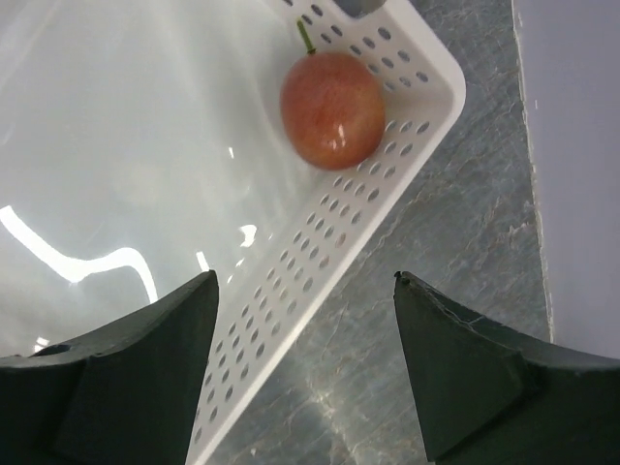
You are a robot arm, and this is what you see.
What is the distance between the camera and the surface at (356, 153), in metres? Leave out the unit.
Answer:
0.208
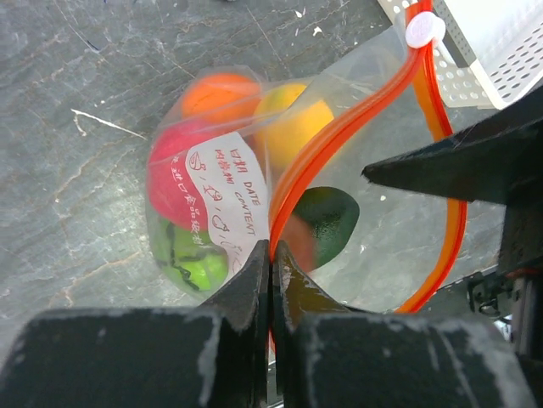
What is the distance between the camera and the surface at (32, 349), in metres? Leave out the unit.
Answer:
0.031
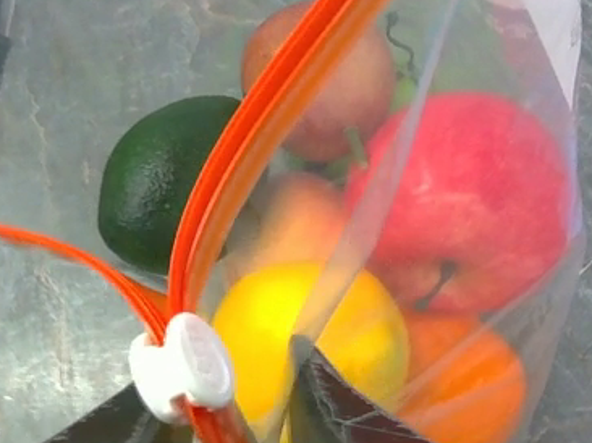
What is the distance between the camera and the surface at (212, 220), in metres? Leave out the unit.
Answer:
0.116
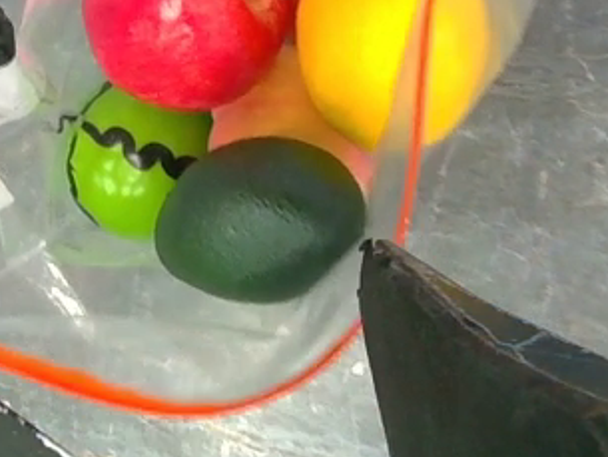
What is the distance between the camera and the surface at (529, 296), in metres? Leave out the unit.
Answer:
0.359
